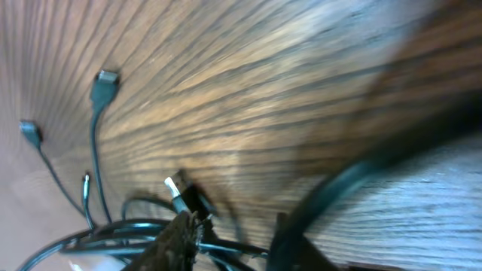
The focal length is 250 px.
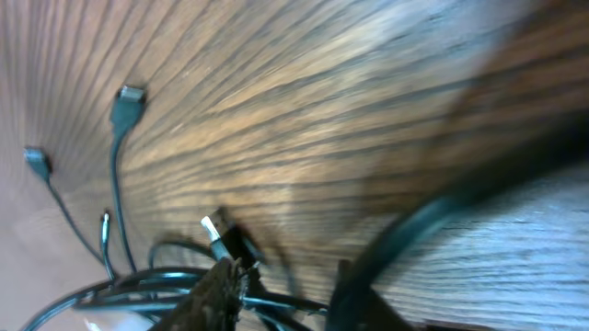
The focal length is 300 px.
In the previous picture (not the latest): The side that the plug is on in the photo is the left.
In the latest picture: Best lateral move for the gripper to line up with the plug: left.
